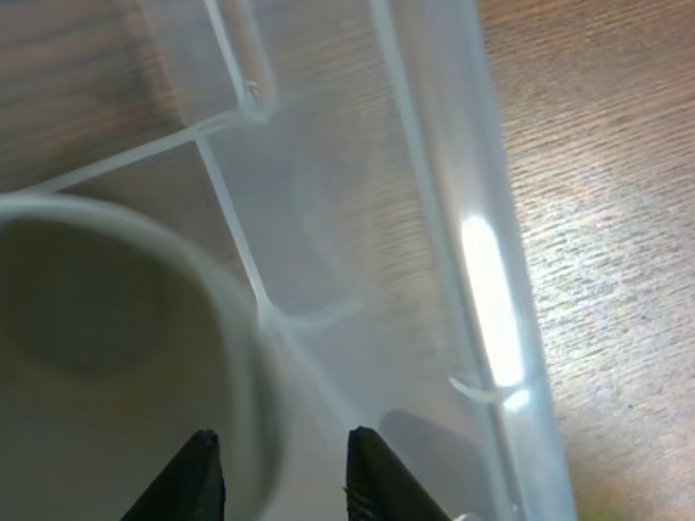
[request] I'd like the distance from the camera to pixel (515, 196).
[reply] 208 millimeters
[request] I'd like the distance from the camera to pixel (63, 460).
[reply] 178 millimeters
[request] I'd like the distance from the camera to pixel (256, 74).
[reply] 169 millimeters
